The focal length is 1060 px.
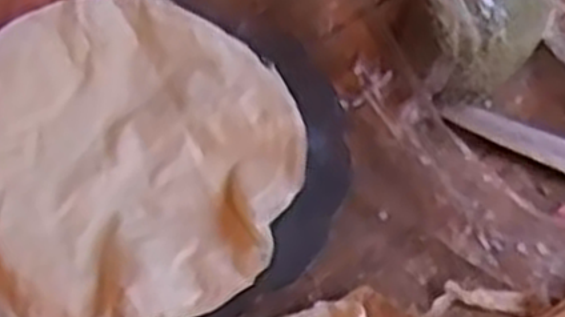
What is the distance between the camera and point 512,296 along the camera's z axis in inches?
20.97

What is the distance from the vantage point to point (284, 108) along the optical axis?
549 mm

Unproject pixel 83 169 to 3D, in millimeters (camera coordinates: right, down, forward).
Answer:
(-102, 6, 540)

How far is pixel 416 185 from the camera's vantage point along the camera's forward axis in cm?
54.9

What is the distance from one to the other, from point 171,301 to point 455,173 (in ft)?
0.520

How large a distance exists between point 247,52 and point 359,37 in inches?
2.37

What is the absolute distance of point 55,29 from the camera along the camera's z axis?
0.551m

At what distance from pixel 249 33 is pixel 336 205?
0.337 ft

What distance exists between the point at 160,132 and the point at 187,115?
0.055 ft

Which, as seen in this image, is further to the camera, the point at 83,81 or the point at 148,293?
the point at 83,81

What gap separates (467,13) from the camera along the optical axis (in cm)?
53.2

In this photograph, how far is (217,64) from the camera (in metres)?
0.555

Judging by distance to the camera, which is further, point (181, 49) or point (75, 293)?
point (181, 49)

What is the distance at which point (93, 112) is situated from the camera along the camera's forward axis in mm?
554

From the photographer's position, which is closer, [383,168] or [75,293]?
[75,293]

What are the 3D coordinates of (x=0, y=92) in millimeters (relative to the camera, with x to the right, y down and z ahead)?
(-144, -34, 535)

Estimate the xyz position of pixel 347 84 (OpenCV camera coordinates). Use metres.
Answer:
(0.034, -0.039, 0.557)

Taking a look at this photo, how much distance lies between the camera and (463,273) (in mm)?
536

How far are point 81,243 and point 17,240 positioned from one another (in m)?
0.032

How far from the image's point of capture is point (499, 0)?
1.776 ft

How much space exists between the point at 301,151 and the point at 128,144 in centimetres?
9.0
